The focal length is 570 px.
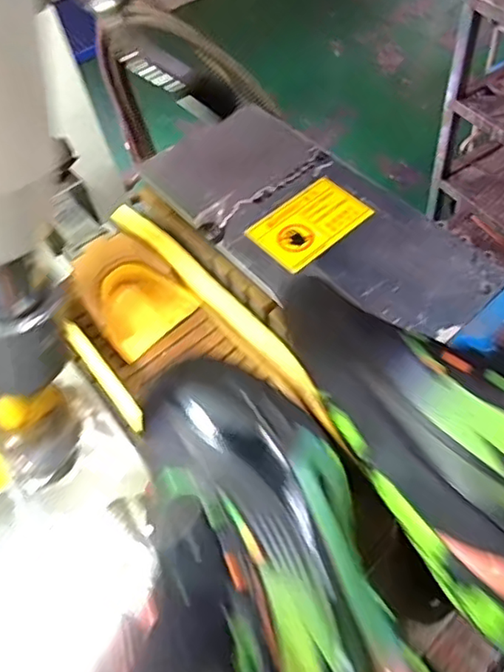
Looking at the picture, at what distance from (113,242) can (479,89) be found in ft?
2.63

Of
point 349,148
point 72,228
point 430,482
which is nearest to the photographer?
point 430,482

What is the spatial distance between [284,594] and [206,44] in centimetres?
67.5

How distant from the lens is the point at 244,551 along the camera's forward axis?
30.5 cm

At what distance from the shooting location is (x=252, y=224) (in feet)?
2.04

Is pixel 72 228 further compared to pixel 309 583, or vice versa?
pixel 72 228

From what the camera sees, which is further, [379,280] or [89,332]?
[89,332]

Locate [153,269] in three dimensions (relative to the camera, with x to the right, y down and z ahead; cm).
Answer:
(-11.4, -8.2, 66.7)

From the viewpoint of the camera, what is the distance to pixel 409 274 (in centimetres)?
56.3

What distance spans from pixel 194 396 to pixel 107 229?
394 mm

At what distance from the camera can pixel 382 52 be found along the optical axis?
2.18m

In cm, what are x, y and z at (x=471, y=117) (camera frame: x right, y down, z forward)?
(41.2, -41.0, 99.8)

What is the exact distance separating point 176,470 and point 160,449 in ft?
0.06

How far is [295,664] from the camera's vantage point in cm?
28.5

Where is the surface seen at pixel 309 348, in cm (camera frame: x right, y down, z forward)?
(3.7, 0.6, 37.3)

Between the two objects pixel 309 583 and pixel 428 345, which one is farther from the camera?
pixel 428 345

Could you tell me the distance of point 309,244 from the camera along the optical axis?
59.9cm

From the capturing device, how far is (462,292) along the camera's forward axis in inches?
21.51

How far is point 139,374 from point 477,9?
782 millimetres

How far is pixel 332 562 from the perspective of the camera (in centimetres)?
31.4

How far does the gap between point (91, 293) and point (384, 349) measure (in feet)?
1.29

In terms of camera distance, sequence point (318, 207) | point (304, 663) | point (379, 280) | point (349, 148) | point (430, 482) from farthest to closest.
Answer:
point (349, 148) > point (318, 207) > point (379, 280) > point (430, 482) > point (304, 663)

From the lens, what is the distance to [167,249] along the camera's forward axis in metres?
0.65
